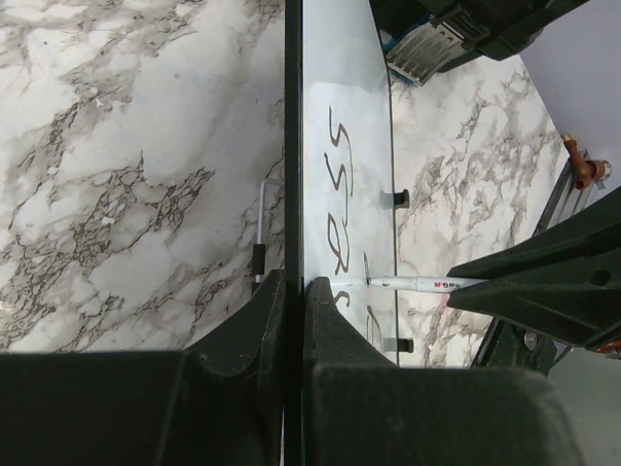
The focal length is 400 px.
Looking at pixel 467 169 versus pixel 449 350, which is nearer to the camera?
pixel 449 350

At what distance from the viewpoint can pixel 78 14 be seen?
0.951ft

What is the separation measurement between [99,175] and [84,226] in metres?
0.038

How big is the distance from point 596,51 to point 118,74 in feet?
2.253

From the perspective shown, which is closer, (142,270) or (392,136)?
(142,270)

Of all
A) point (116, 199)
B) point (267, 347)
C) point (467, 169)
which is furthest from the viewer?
point (467, 169)

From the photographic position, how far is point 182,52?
33.0cm

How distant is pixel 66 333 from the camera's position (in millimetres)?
264

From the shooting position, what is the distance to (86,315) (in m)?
0.272

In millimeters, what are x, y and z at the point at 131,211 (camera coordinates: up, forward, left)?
(16, 295, 131)

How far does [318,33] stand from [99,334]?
239 millimetres

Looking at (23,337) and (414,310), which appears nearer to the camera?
(23,337)

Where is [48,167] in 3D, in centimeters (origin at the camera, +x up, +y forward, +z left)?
(4.4, 26.9, 17.6)

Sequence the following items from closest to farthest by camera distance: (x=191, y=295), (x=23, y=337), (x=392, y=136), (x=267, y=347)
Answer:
(x=267, y=347), (x=23, y=337), (x=191, y=295), (x=392, y=136)

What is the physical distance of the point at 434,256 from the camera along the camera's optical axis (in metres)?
0.478

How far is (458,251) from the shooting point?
1.651 feet

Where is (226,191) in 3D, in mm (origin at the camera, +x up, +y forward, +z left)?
(34, 338, 70)

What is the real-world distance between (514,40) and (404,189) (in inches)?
7.42

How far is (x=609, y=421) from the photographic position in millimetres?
686

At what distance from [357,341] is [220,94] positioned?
308 millimetres

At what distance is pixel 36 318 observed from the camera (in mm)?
256

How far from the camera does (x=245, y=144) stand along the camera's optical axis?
1.156 feet

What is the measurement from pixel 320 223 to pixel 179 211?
0.638 ft
